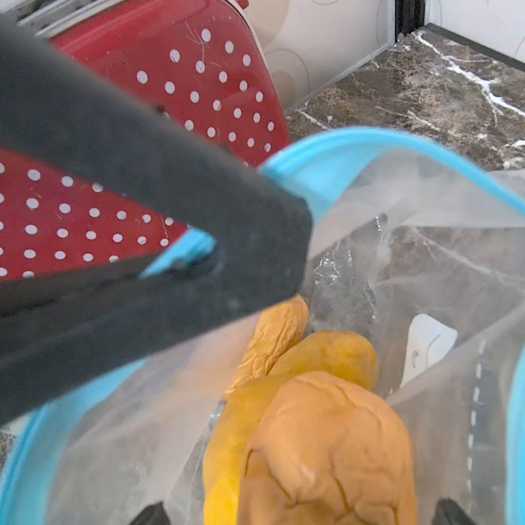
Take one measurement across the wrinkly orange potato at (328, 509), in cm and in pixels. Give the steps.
True span ≈ 5.2 cm
Opposite edges: (239, 509), (416, 509)
Apparent span = 416 − 239 = 177 px
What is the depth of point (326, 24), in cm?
47.9
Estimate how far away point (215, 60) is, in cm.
24.4
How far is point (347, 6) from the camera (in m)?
0.480
